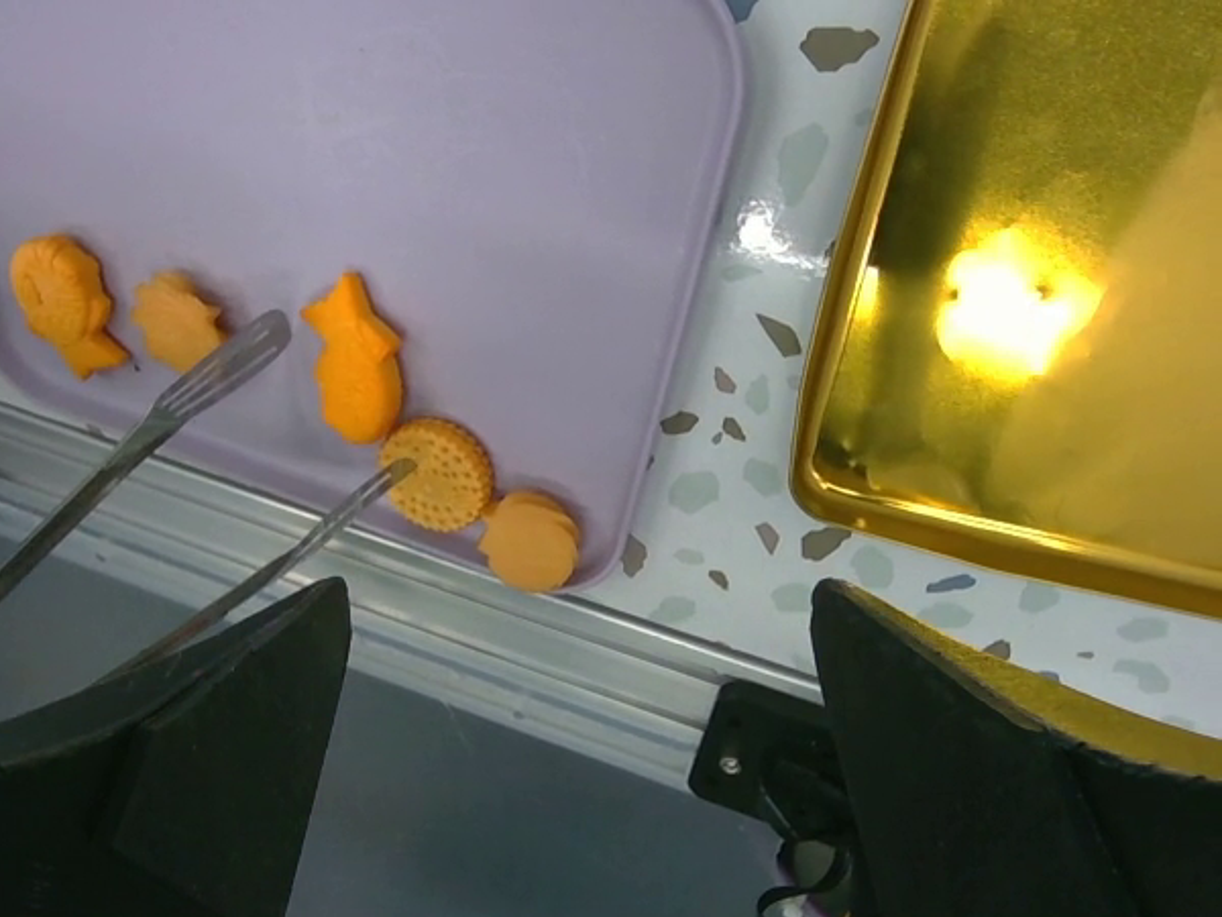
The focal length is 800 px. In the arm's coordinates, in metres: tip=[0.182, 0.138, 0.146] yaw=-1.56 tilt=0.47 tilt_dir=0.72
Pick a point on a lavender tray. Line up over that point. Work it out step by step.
Lavender tray: pixel (514, 162)
Where the gripper would land: (716, 351)
Error right in the picture ≈ -0.067 m
Error up in the picture ≈ 0.057 m
Picture right, in the arm's axes = (cos(yaw), sin(yaw)) = (cos(-1.56), sin(-1.56)) = (0.011, -1.000)
Picture up, in the arm's axes = (-sin(yaw), cos(yaw)) = (1.000, 0.011)
Move = error right · picture right + error up · picture up = -0.067 · (0.011, -1.000) + 0.057 · (1.000, 0.011) = (0.056, 0.068) m
New position = tip + move = (0.182, 0.138) + (0.056, 0.068) = (0.238, 0.206) m
Distance to move = √(0.056² + 0.068²) = 0.088 m
Lined up already (within 0.02 m)? 0.088 ≥ 0.02, so no
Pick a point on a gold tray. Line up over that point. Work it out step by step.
Gold tray: pixel (1011, 392)
Where the gripper would land: (716, 351)
Error right in the picture ≈ 0.091 m
Error up in the picture ≈ -0.002 m
Picture right, in the arm's axes = (cos(yaw), sin(yaw)) = (cos(-1.56), sin(-1.56)) = (0.011, -1.000)
Picture up, in the arm's axes = (-sin(yaw), cos(yaw)) = (1.000, 0.011)
Move = error right · picture right + error up · picture up = 0.091 · (0.011, -1.000) + (-0.002) · (1.000, 0.011) = (-0.001, -0.091) m
New position = tip + move = (0.182, 0.138) + (-0.001, -0.091) = (0.181, 0.047) m
Distance to move = √((-0.001)² + (-0.091)²) = 0.091 m
Lined up already (within 0.02 m)? 0.091 ≥ 0.02, so no
